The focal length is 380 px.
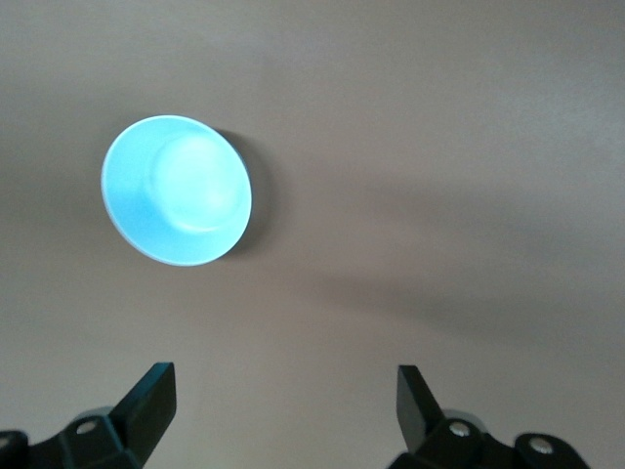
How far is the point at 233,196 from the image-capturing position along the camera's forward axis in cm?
33.0

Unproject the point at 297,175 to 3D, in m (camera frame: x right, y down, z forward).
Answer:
(-0.015, -0.052, 0.327)

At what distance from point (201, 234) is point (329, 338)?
161 mm

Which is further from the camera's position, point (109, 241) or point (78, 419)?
point (109, 241)

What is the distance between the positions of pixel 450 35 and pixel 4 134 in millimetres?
385

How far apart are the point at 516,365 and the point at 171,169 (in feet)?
1.246

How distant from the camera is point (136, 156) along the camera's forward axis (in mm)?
305

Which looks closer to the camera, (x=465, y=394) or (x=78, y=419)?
(x=78, y=419)

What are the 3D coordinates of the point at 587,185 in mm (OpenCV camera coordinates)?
(229, -43, 314)

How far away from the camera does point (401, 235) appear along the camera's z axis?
33.9cm

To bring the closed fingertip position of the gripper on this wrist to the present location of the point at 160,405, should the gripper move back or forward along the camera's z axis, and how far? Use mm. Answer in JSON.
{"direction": "back", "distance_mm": 29}

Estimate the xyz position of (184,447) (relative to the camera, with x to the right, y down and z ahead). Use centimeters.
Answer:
(-15.4, 24.9, 44.1)

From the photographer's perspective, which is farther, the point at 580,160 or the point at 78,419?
the point at 580,160

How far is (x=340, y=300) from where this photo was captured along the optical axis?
0.364 m

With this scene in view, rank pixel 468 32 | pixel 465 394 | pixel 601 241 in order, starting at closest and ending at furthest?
1. pixel 468 32
2. pixel 601 241
3. pixel 465 394

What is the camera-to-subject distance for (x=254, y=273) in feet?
1.181

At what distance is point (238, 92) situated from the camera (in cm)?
30.7

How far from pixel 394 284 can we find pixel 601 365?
225 millimetres

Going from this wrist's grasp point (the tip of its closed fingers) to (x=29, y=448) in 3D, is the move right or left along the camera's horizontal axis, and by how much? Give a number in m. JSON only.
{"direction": "left", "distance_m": 0.068}

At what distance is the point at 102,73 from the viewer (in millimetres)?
309

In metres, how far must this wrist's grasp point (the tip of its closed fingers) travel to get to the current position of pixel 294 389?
0.260

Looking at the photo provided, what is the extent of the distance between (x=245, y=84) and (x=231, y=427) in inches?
14.25

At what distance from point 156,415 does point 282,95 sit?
0.250 metres

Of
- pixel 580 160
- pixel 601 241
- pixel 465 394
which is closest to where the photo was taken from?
pixel 580 160

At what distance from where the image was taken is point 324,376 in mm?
394

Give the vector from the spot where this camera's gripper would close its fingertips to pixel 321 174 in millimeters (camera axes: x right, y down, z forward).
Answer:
(17, -113, 161)

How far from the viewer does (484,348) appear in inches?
14.63
